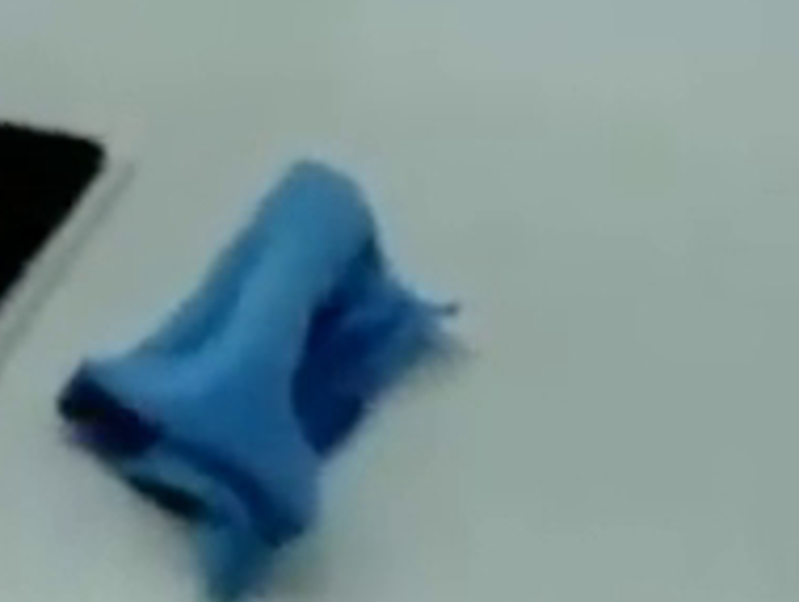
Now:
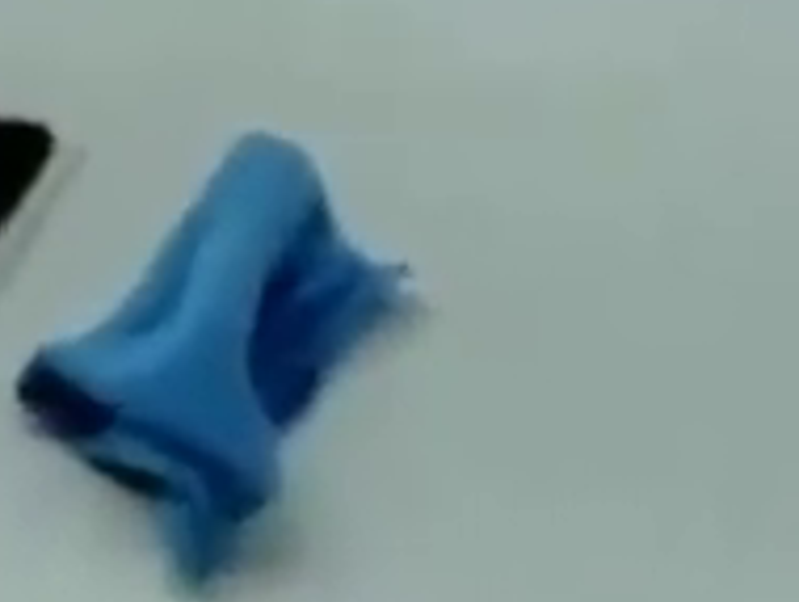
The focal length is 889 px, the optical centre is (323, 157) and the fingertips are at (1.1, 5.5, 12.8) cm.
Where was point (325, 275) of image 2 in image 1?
[373, 308]
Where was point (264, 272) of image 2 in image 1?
[313, 301]
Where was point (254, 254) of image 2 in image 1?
[303, 282]
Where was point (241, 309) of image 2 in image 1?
[289, 336]
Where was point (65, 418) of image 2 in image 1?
[105, 434]
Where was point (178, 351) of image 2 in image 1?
[224, 374]
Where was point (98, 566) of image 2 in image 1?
[131, 583]
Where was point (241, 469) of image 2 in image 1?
[280, 494]
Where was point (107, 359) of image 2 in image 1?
[152, 378]
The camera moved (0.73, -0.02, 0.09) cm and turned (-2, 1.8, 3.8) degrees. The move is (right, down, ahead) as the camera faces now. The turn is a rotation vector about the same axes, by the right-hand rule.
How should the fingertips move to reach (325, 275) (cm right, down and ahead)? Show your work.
Same point in image 1: (373, 308)
Lens distortion: small
With the camera's turn undone = (373, 308) rotated by (2, -1.8, -3.8) degrees = (354, 273)
Disparity in x = 354 - 325 = 29 px
Pixels from centre = 354 - 323 = 31 px
Depth = (focal length · move right - pixels from centre · move ahead) / disparity = (889 · 0.73 - 31 · 0.09) / 29 = (648.97 - 2.79) / 29 = 646.18 / 29 = 22.3 cm
Right of the camera = (x - centre x) · depth / focal length = (325 - 323) · 22.3 / 889 = 0.1 cm
Down from the camera = (y - centre y) · depth / focal length = (275 - 157) · 22.3 / 889 = 3.0 cm
From the fingertips = (right, down, depth) - fingertips = (0.1, 3.0, 22.3) - (1.1, 5.5, 12.8) = (-1.0, -2.5, 9.5) cm
Would closing now pinch that exact spot? no
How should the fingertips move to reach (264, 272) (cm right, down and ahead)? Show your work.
Same point in image 1: (313, 301)
Lens distortion: small
With the camera's turn undone = (313, 301) rotated by (2, -1.8, -3.8) degrees = (294, 271)
Disparity in x = 294 - 264 = 30 px
Pixels from centre = 294 - 323 = -29 px
Depth = (focal length · move right - pixels from centre · move ahead) / disparity = (889 · 0.73 - (-29) · 0.09) / 30 = (648.97 - (-2.61)) / 30 = 651.58 / 30 = 21.7 cm
Right of the camera = (x - centre x) · depth / focal length = (264 - 323) · 21.7 / 889 = -1.4 cm
Down from the camera = (y - centre y) · depth / focal length = (272 - 157) · 21.7 / 889 = 2.8 cm
From the fingertips = (right, down, depth) - fingertips = (-1.4, 2.8, 21.7) - (1.1, 5.5, 12.8) = (-2.5, -2.7, 8.9) cm
Would closing now pinch that exact spot? no
